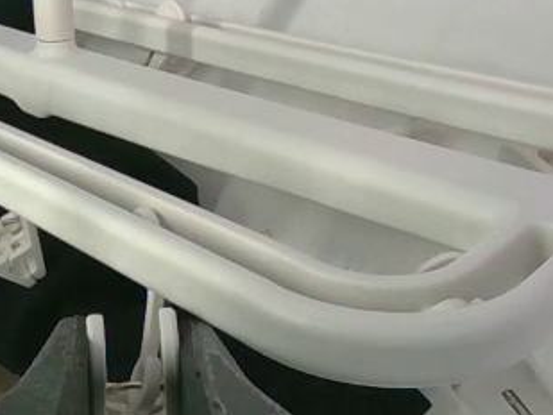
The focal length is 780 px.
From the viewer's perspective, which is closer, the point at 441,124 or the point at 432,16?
the point at 441,124

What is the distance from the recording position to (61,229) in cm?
16.4

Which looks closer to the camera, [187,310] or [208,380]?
[208,380]

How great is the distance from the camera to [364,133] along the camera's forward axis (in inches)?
7.61

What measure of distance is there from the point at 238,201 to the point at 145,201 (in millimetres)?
128

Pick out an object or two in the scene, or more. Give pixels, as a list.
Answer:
- hanger (251, 136)
- underwear (43, 297)

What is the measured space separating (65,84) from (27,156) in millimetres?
50

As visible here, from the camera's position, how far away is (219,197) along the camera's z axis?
299 millimetres

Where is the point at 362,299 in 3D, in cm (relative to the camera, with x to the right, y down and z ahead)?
(1.5, 1.6, 14.1)

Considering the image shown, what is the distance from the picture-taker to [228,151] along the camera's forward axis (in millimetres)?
203

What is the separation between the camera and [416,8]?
0.292 meters

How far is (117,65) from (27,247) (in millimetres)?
63

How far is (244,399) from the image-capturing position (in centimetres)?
10.1

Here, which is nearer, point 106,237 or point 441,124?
point 106,237

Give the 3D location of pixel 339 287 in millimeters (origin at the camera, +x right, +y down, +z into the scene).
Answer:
(11, 14, 142)

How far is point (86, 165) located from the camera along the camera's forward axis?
0.181 metres

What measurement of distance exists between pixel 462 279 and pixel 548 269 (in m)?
0.014

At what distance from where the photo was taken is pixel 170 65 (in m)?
0.317
